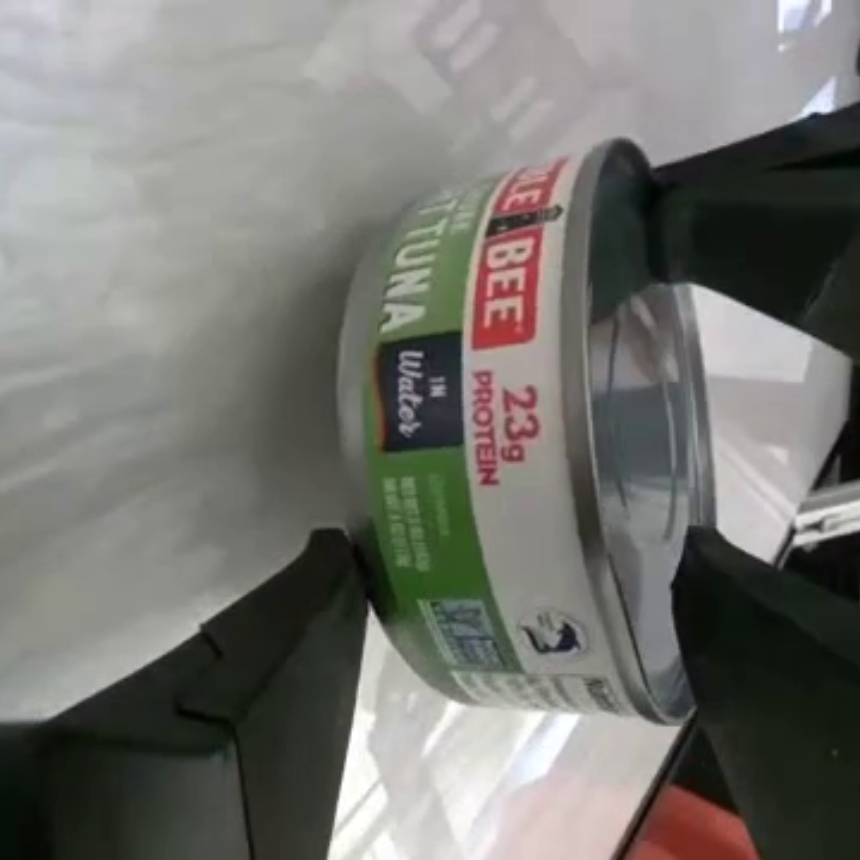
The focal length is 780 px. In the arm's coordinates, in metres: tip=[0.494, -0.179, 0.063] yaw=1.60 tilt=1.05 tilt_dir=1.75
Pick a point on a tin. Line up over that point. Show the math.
Tin: at (512, 455)
Going straight down, the gripper lands at: (518, 572)
Error right in the picture ≈ -0.014 m
Error up in the picture ≈ 0.020 m
Picture right, in the arm's axes = (cos(yaw), sin(yaw)) = (cos(1.60), sin(1.60)) = (-0.029, 1.000)
Picture up, in the arm's axes = (-sin(yaw), cos(yaw)) = (-1.000, -0.029)
Move = error right × picture right + error up × picture up = -0.014 × (-0.029, 1.000) + 0.020 × (-1.000, -0.029) = (-0.020, -0.015) m
Target = tip + move = (0.494, -0.179) + (-0.020, -0.015) = (0.474, -0.194) m
Length of the move = √((-0.020)² + (-0.015)²) = 0.025 m
Lined up before moving (within 0.02 m)? 0.025 ≥ 0.02, so no
